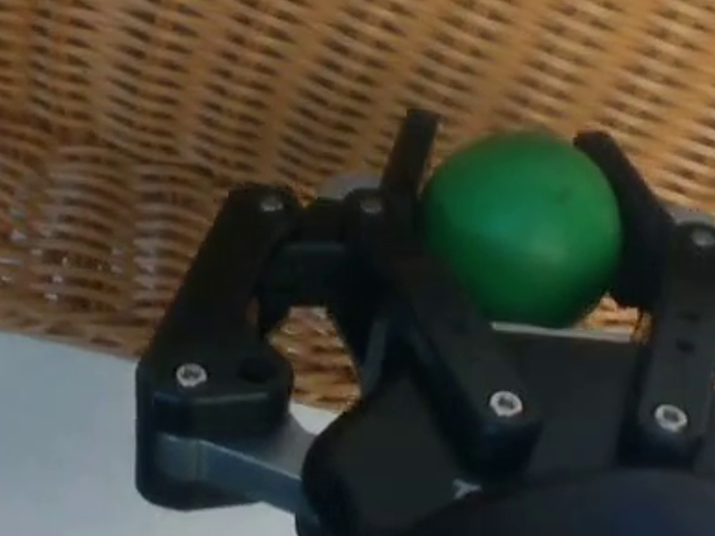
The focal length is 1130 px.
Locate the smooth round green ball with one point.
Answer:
(520, 225)

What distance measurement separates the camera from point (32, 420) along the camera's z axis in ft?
1.33

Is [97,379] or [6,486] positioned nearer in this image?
[97,379]

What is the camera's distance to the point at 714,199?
1.088 ft

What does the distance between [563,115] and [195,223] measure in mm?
106

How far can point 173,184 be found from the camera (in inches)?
12.66

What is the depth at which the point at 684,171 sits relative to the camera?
12.83 inches

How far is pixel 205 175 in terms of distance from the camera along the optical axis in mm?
327

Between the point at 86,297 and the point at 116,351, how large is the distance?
0.02 metres

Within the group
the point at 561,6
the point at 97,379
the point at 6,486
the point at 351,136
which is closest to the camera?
the point at 561,6

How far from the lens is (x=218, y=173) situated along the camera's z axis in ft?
1.07

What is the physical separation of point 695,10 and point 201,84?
0.430ft

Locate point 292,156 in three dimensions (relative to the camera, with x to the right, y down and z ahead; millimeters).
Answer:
(-19, -32, 325)

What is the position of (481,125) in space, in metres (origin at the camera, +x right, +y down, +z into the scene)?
(0.035, -0.040, 0.316)

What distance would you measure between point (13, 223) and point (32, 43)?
0.05m

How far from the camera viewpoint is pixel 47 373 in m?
0.39

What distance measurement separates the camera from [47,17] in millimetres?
295

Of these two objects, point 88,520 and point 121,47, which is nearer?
point 121,47
